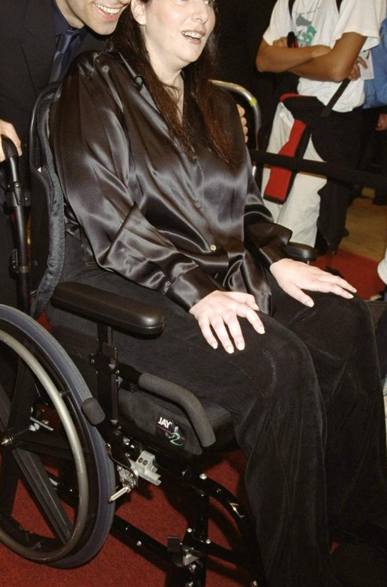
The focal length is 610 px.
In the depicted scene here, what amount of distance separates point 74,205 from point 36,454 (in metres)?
0.67

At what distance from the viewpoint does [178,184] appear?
1484 mm

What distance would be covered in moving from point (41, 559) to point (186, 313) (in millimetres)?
687

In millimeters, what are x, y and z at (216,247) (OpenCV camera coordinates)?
(58, -116, 1536)

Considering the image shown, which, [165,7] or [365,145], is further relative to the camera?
[365,145]

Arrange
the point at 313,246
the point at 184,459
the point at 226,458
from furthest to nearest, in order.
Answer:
the point at 313,246, the point at 226,458, the point at 184,459

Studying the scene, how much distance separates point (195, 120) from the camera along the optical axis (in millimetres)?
1630

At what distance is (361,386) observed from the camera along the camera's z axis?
4.72 feet

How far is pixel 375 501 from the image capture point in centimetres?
152

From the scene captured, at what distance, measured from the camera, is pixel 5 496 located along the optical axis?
160 centimetres

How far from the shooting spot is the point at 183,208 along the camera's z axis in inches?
58.7

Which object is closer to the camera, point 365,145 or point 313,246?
point 313,246

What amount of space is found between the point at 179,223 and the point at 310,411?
0.54 m

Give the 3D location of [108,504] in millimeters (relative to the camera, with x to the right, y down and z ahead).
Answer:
(-180, 442, 1318)

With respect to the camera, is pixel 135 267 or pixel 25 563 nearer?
pixel 135 267

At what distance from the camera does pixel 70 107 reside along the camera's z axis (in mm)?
1401

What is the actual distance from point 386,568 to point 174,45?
140cm

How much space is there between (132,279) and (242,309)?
257 millimetres

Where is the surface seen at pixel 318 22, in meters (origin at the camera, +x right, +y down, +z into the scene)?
(0.52, -1.13, 2.46)

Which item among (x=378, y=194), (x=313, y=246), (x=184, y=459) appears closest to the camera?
(x=184, y=459)

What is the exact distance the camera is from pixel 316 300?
5.02 feet

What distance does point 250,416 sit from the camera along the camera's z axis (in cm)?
120

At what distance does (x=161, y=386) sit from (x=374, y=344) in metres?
0.58
